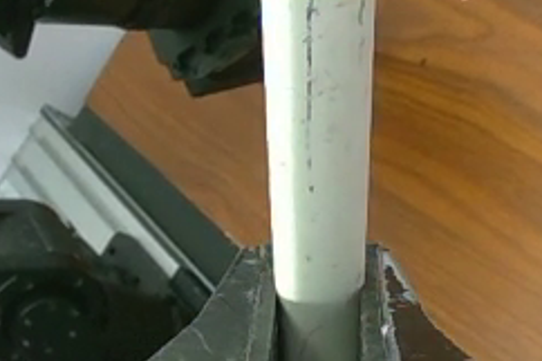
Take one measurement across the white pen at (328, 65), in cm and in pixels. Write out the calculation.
Actual size: about 1.2 cm
Edges: (265, 65), (372, 65)
Size in the image = 372 - 265 = 107 px
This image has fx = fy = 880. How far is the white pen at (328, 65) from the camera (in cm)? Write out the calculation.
Distance from the camera = focal length * actual size / size in the image = 880 * 1.2 / 107 = 9.9 cm
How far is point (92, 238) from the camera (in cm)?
64.6
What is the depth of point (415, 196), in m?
0.47
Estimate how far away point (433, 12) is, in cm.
50.6
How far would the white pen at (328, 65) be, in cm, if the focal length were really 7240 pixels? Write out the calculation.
Distance from the camera = focal length * actual size / size in the image = 7240 * 1.2 / 107 = 81.2 cm
